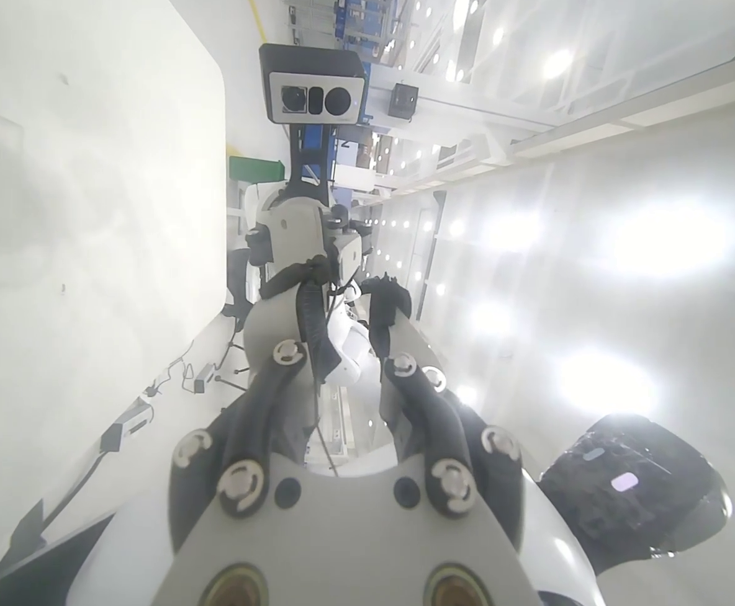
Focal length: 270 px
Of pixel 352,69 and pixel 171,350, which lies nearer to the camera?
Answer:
Pixel 352,69
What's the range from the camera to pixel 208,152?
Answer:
601 mm
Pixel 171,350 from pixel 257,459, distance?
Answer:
588 mm
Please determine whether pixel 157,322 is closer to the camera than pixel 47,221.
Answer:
No
